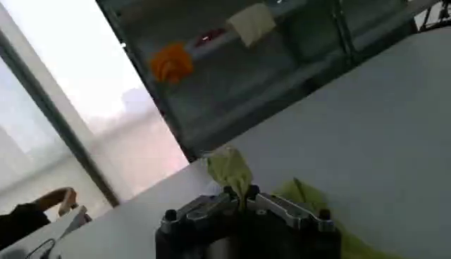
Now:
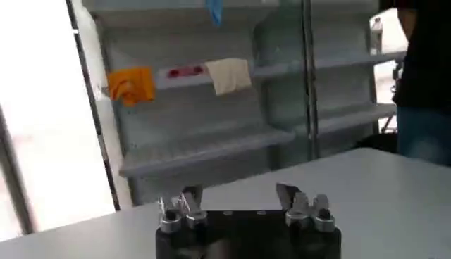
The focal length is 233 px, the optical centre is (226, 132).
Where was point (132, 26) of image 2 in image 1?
[148, 13]
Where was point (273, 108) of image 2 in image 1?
[301, 44]
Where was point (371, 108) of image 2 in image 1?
[405, 7]
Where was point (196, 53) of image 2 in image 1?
[212, 18]
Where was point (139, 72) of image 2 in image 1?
[173, 49]
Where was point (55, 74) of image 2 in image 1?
[99, 84]
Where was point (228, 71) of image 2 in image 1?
[250, 20]
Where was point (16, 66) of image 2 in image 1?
[68, 88]
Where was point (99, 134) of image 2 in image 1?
[162, 112]
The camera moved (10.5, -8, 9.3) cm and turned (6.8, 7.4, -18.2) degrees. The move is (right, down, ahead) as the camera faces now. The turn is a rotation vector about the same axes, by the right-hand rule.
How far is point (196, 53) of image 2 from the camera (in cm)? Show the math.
In image 1: (212, 18)
Lens distortion: small
Without the rotation = (212, 18) rotated by (-6.8, -7.4, 18.2) degrees = (214, 46)
Disparity in x = 214 − 196 = 18 px
Pixels from centre = 214 − 226 = -12 px
Depth = (focal length × move right − pixels from centre × move ahead) ÷ disparity = (233 × 10.5 − (-12) × 9.3) ÷ 18 = (2446.5 − (-111.6)) ÷ 18 = 2558.1 ÷ 18 = 142.1 cm
